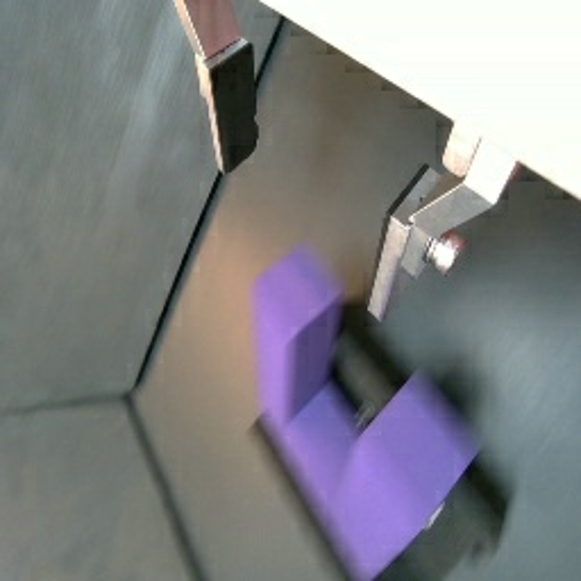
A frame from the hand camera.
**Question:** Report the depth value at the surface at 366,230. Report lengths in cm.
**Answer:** It's about 23.0 cm away.

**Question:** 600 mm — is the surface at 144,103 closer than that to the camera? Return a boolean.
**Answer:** True

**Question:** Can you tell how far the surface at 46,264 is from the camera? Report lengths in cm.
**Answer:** The depth is 33.3 cm.

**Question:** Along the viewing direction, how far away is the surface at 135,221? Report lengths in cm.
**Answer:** Approximately 32.0 cm.

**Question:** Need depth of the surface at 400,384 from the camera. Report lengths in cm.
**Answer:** Roughly 19.0 cm.

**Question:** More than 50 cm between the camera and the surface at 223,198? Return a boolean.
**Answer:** False

